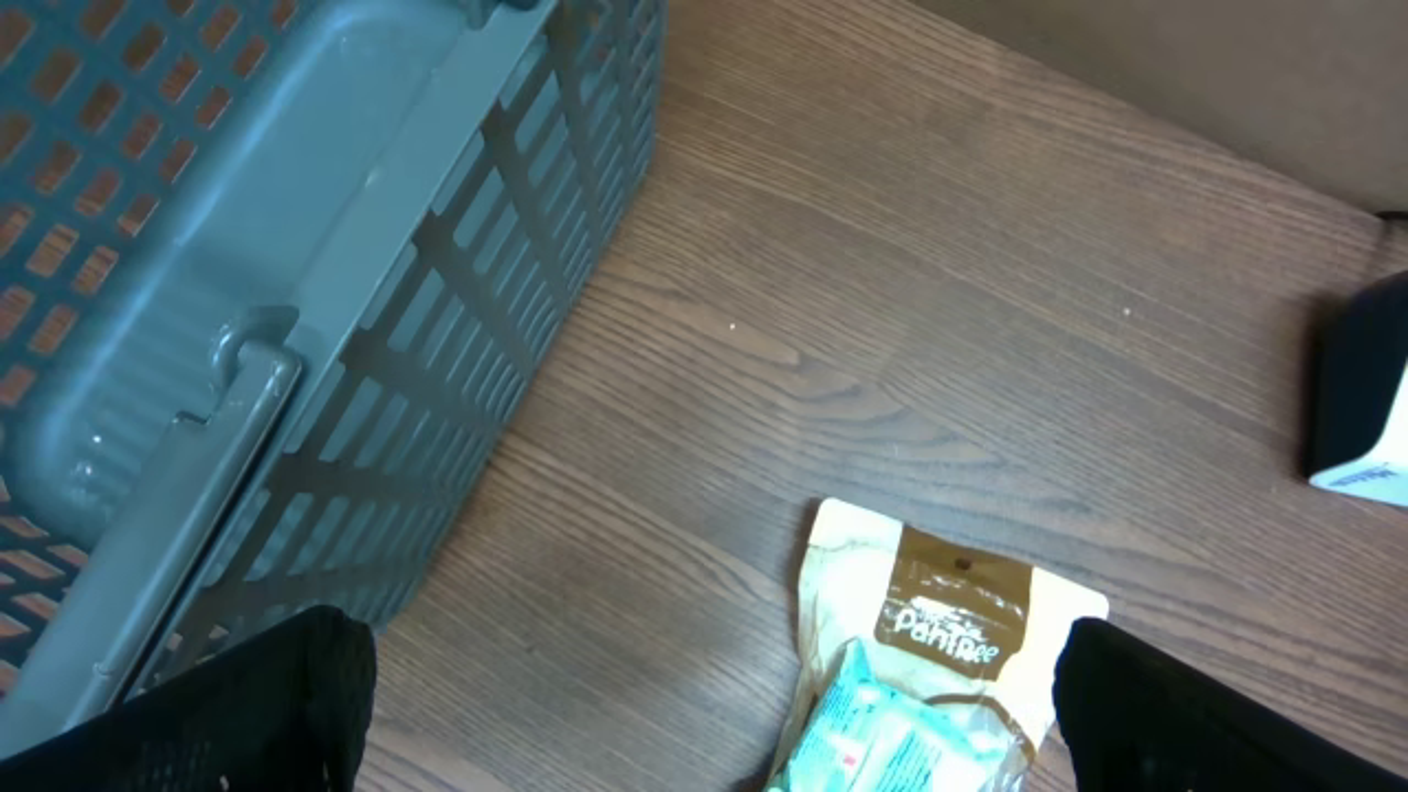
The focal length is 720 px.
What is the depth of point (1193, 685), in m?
0.073
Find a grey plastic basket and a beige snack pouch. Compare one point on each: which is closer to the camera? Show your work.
Grey plastic basket: pixel (320, 183), depth ≈ 42.7 cm
Beige snack pouch: pixel (947, 617), depth ≈ 35.5 cm
Depths: 35.5 < 42.7
Answer: beige snack pouch
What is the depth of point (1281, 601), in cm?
39.6
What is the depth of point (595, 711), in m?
0.382
